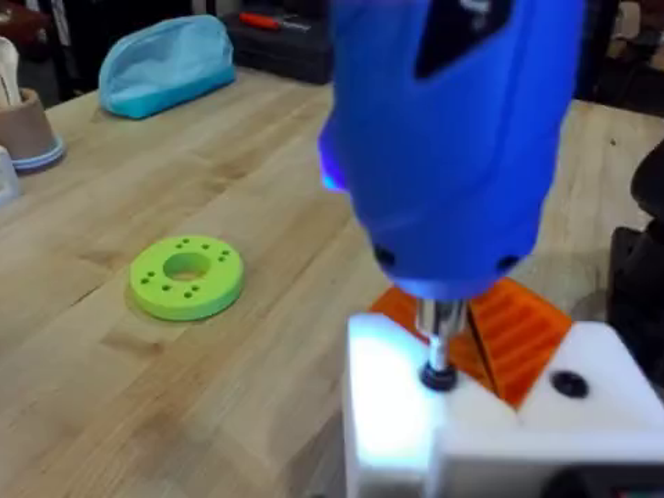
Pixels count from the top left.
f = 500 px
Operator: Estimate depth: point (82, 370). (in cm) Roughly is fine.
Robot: ~34 cm
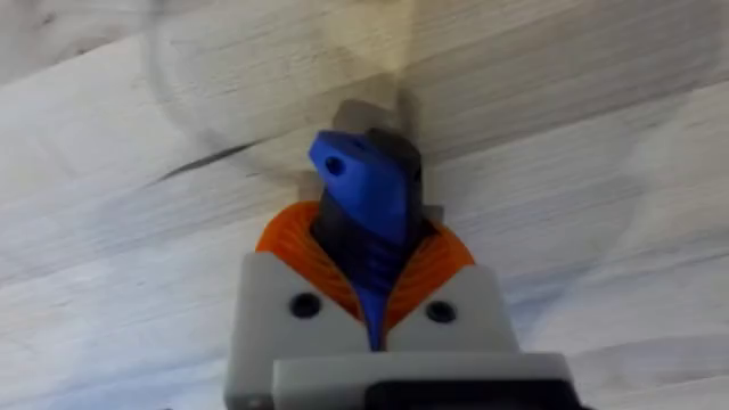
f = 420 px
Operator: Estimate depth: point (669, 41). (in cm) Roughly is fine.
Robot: ~16 cm
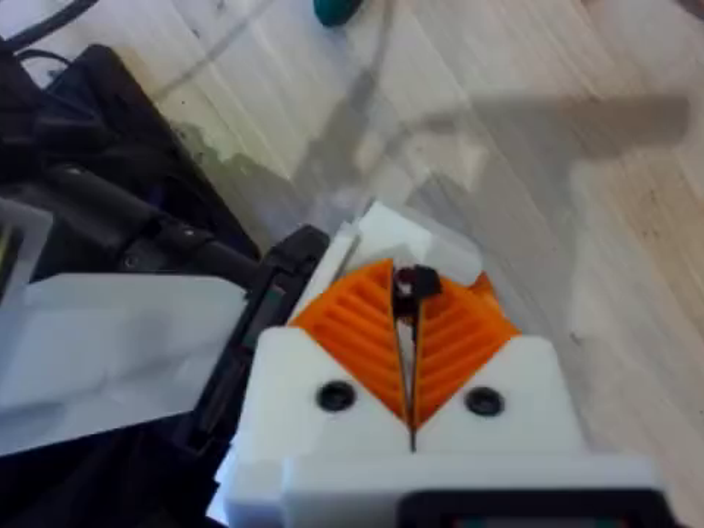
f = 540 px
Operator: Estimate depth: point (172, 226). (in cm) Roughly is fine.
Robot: ~24 cm
